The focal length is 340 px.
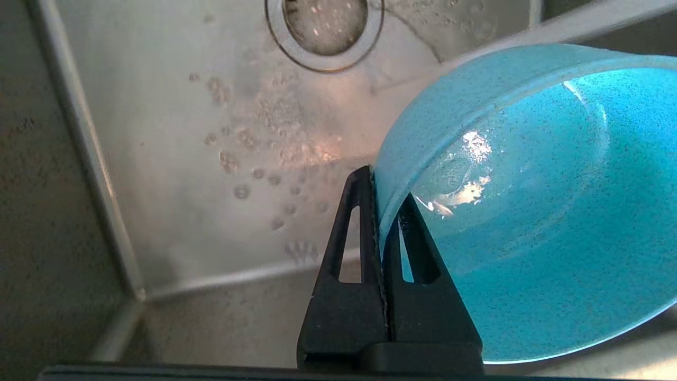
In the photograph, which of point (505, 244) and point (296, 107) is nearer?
point (505, 244)

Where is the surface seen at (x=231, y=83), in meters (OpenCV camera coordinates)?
(-0.102, -0.106, 0.330)

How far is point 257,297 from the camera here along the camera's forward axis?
0.360 m

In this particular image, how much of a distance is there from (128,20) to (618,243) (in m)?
0.371

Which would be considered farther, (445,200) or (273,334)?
(273,334)

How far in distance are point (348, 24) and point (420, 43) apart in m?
0.083

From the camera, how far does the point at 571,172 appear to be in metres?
0.146

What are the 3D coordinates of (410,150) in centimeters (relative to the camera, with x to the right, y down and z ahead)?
(2.0, -1.2, 9.4)

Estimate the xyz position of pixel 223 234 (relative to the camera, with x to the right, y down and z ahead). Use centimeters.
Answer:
(-12.3, 4.4, 37.0)

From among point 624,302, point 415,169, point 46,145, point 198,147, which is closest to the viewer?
point 415,169

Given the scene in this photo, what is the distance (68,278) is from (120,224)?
0.272 ft

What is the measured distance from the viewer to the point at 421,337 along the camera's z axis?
72 millimetres

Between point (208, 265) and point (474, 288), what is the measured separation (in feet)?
0.989

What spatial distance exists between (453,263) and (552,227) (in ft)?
0.155

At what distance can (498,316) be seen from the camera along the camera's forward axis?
13.9 centimetres

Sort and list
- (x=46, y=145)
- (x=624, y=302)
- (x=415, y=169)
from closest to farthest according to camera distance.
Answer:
(x=415, y=169)
(x=624, y=302)
(x=46, y=145)

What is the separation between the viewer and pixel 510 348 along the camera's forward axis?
0.417 ft

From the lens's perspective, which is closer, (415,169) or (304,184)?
(415,169)

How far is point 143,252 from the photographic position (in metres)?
0.352

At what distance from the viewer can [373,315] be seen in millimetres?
76

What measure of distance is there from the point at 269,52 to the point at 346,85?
0.084m

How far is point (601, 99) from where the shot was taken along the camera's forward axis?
0.125 m

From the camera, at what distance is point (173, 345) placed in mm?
305
